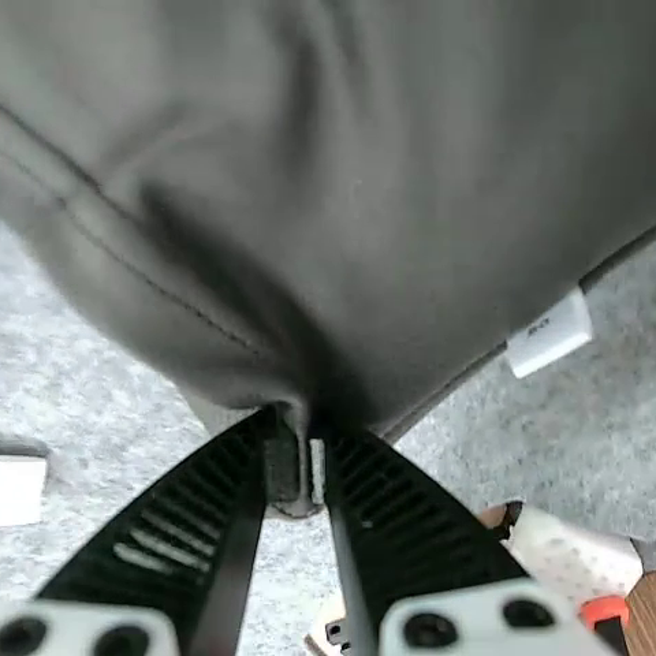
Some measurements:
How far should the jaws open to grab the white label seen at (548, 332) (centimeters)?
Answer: 1.3 cm
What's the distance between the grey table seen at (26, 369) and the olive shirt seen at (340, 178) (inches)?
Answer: 4.0 in
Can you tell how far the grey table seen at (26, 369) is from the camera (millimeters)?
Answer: 172 mm
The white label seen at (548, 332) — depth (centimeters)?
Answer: 17.8 cm
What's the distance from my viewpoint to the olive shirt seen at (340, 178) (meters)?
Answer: 0.151 m
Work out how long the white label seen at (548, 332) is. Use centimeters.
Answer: 2.6 cm
